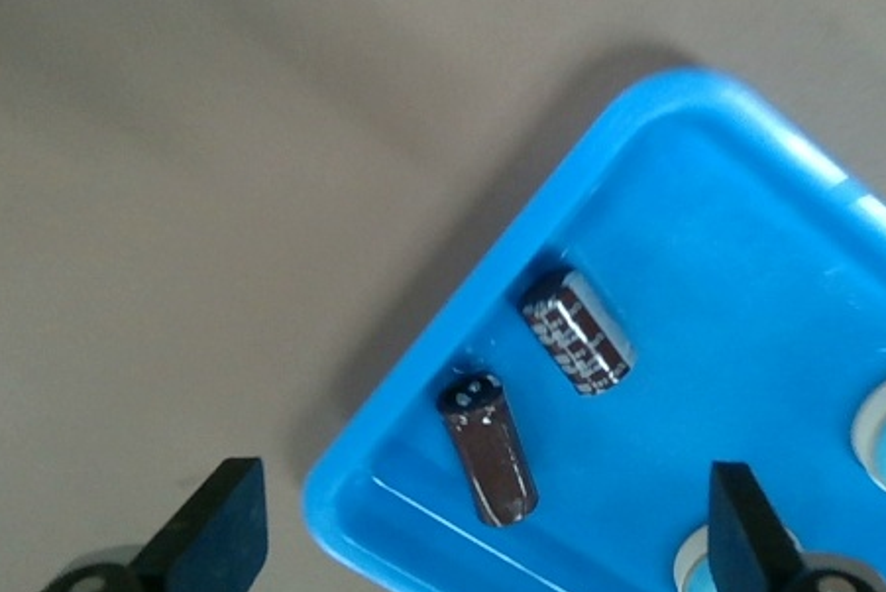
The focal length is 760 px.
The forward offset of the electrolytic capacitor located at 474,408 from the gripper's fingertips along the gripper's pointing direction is 6 in.
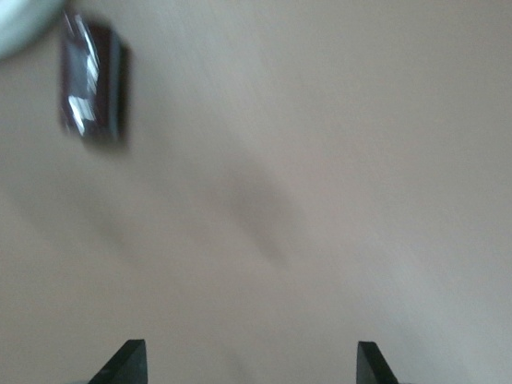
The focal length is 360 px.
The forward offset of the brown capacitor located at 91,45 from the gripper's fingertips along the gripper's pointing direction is 2 in.
